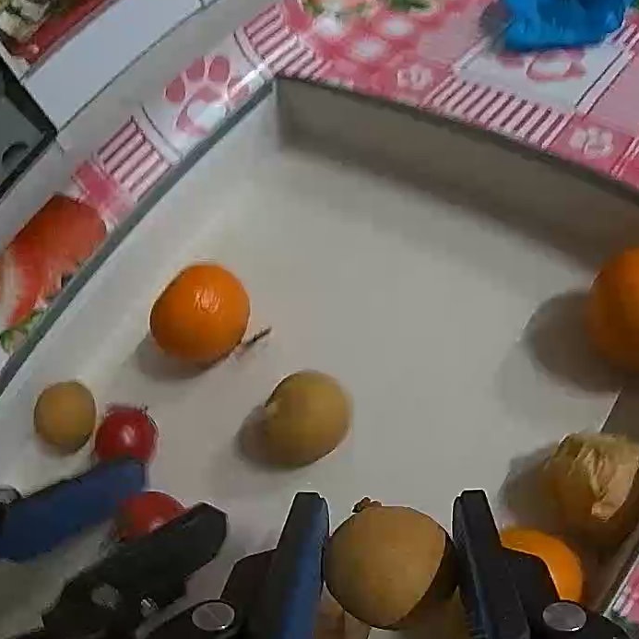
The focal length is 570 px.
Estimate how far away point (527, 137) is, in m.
0.23
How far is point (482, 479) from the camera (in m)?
0.16
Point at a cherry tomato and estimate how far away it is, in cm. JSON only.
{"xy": [125, 432], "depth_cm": 17.4}
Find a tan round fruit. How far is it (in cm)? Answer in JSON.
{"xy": [386, 562], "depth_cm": 10.3}
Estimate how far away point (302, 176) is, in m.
0.23
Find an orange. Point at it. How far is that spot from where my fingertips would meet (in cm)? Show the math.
Where the fingertips would meet: at (395, 519), depth ≈ 12.9 cm
Orange: at (197, 320), depth ≈ 17.4 cm
Ahead = object depth - fingertip depth = 17.4 - 12.9 = 4.5 cm
Right of the fingertips ≈ -6.3 cm
Down from the fingertips ≈ -5.0 cm
Total distance = √(ahead² + right² + down²) = √(4.5² + (-6.3)² + (-5.0)²) = 9.2 cm
